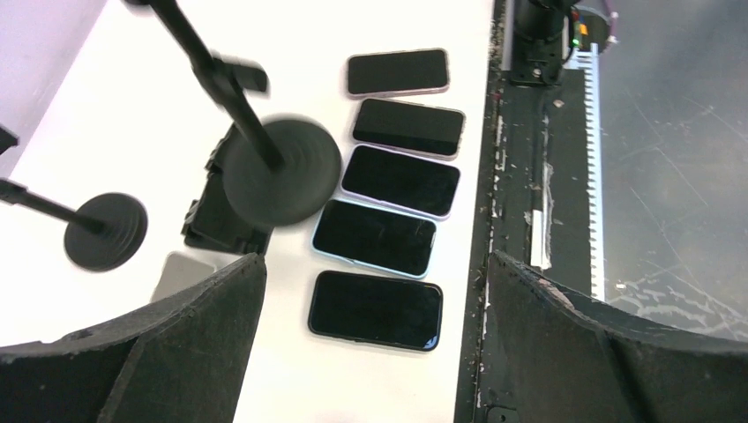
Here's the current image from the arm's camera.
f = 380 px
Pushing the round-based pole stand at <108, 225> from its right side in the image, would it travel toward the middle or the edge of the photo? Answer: the edge
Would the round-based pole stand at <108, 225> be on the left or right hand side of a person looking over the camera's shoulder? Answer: left
